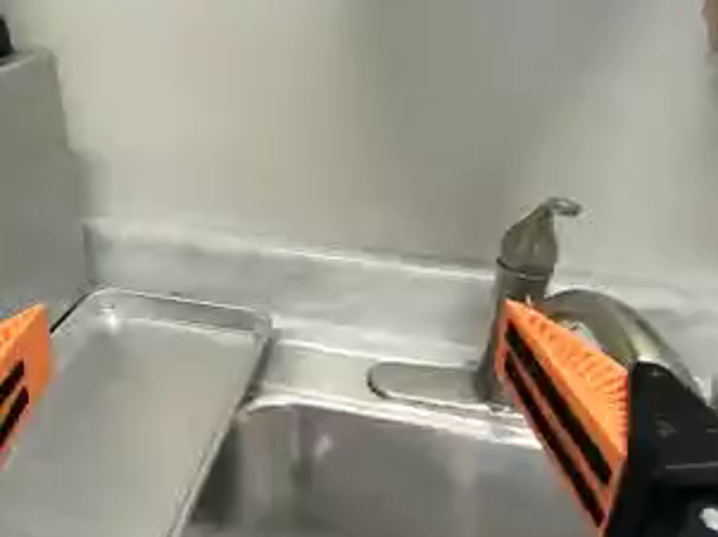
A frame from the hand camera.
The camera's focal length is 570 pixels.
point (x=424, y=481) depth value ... 61.1 centimeters
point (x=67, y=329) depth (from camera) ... 61.9 centimeters
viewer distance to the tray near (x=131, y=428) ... 53.5 centimeters
